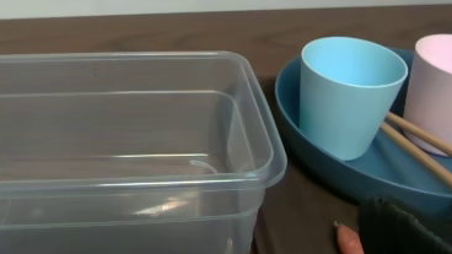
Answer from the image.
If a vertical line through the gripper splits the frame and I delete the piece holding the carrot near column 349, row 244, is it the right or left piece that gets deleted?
Right
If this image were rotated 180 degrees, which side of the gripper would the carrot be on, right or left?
Left
